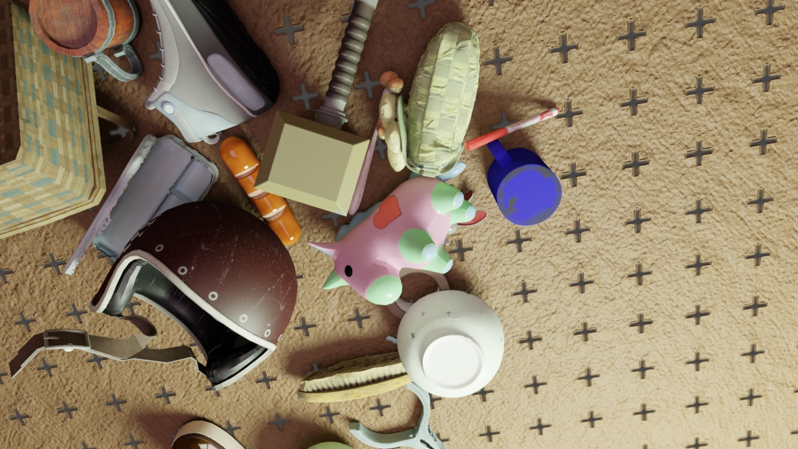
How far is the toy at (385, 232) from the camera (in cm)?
75.2
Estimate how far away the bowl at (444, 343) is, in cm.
78.9
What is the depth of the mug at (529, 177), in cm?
73.3
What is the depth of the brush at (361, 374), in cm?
86.4
